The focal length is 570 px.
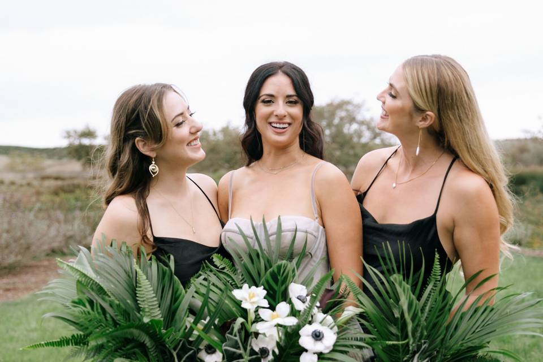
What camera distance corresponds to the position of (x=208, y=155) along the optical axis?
2166 centimetres

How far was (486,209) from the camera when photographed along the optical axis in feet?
10.7

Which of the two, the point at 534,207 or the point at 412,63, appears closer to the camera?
the point at 412,63

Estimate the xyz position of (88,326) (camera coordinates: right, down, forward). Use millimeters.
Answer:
(-823, 652, 2580)

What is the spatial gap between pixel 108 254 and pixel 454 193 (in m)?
2.06

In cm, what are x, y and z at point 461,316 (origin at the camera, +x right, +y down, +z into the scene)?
(93, 66, 281)

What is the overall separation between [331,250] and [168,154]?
1.31 m

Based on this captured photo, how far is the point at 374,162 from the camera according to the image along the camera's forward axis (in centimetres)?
412

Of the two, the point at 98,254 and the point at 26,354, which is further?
the point at 26,354

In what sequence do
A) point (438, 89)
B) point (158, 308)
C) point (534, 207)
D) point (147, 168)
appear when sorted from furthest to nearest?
point (534, 207), point (147, 168), point (438, 89), point (158, 308)

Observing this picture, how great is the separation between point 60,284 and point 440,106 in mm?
2353

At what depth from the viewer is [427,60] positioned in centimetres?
349

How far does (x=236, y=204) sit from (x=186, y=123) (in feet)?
2.18

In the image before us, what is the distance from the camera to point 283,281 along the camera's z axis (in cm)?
275

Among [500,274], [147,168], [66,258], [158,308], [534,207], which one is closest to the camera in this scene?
[158,308]

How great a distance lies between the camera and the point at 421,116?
3506mm

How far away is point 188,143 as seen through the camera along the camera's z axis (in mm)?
4012

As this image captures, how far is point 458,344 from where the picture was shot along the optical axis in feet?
8.74

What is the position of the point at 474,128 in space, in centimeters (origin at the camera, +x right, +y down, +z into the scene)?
(123, -32, 347)

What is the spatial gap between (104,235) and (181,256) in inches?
21.8

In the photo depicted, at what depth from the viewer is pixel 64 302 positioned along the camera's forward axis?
279 cm

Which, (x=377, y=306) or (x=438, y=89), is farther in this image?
(x=438, y=89)

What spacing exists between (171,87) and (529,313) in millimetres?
2678
